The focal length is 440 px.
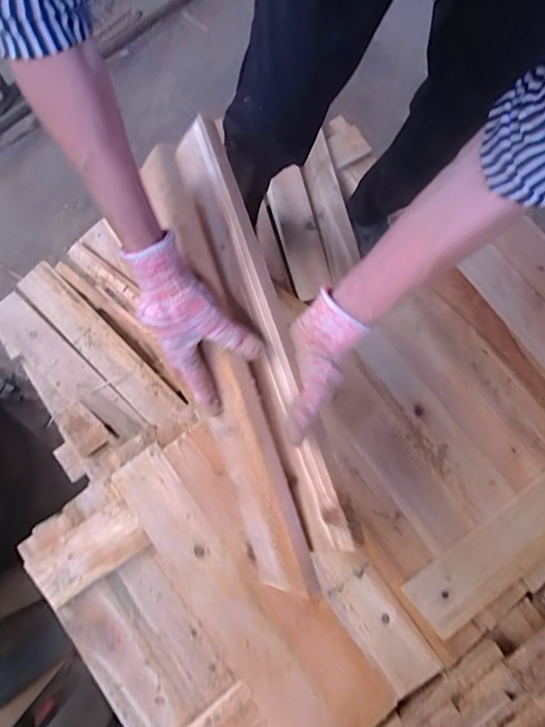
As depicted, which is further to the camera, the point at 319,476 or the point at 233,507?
the point at 233,507

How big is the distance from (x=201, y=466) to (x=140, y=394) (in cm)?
34.6

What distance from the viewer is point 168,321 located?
1.359ft

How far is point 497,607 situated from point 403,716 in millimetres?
197

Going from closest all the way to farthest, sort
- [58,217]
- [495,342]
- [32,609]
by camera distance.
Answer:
[495,342], [32,609], [58,217]

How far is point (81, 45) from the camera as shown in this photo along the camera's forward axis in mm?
317

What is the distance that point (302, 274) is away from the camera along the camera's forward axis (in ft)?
3.267

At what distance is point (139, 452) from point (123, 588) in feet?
0.643

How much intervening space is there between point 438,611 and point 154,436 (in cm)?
47.8

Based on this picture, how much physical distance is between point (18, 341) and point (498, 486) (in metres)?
0.963

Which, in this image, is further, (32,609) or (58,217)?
(58,217)

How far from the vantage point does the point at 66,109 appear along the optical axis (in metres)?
0.328

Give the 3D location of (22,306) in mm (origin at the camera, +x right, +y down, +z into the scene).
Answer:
(-544, -125, 953)

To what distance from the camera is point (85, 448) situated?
3.037ft

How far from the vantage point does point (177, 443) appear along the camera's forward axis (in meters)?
0.657

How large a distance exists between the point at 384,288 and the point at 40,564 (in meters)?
0.611

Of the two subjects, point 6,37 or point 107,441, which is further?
point 107,441

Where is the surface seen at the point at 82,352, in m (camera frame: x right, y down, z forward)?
(-0.410, -0.024, 0.946)

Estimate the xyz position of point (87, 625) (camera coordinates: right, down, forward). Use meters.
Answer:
(-0.267, 0.378, 0.631)

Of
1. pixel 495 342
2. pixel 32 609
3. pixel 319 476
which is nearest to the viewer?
pixel 319 476

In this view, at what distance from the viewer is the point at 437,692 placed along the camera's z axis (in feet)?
1.902

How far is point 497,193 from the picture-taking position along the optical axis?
0.326 metres

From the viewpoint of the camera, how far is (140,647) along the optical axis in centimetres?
63.4
